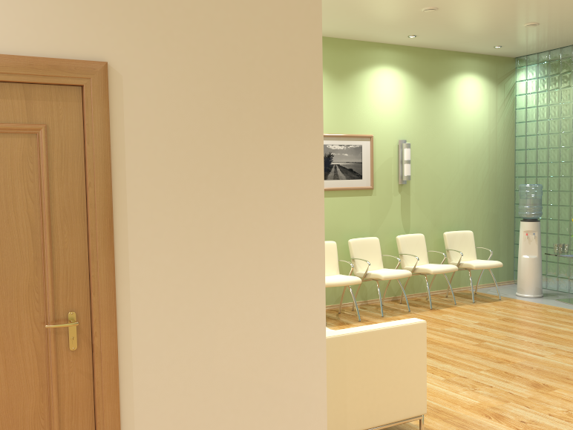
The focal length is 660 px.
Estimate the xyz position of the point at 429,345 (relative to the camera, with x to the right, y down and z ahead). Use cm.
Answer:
(139, 127, 638)

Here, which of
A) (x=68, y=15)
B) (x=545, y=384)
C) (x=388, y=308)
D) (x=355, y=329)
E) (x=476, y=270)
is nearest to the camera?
(x=68, y=15)

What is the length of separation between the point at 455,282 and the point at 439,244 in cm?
64

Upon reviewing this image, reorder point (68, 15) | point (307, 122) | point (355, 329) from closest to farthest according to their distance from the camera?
point (68, 15), point (307, 122), point (355, 329)

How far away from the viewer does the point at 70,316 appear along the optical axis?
260cm

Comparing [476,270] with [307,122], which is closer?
[307,122]

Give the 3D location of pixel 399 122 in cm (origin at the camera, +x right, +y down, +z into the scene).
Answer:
(149, -122, 868)

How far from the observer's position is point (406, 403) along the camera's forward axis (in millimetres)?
4071

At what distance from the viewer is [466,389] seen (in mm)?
5062

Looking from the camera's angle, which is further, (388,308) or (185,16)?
(388,308)

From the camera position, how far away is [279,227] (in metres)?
3.07

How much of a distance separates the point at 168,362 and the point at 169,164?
33.4 inches

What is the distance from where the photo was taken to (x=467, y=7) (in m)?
6.78

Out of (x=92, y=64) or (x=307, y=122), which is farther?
(x=307, y=122)

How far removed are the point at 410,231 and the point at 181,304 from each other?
6.38 m

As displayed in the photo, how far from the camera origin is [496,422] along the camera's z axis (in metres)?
4.37

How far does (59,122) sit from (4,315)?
765 mm

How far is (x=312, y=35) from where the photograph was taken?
3114 mm

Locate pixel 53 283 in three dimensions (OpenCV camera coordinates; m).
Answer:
(-0.91, 0.27, 2.56)

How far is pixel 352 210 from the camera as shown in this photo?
27.4ft

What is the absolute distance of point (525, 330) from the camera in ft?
22.7

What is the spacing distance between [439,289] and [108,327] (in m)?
7.13

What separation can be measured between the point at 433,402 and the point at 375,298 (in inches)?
151
